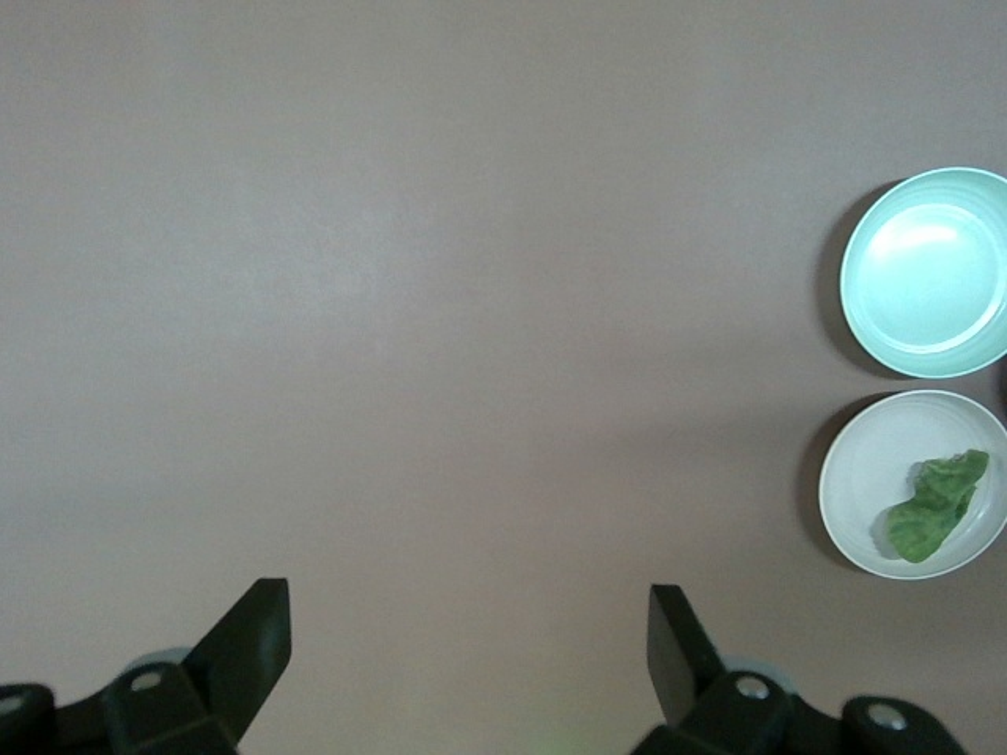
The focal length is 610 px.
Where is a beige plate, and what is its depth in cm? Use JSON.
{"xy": [858, 489], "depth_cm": 63.1}
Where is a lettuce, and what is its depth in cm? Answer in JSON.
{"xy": [940, 502], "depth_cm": 59.7}
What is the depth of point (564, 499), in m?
0.639
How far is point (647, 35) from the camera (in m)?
0.570
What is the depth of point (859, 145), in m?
0.583
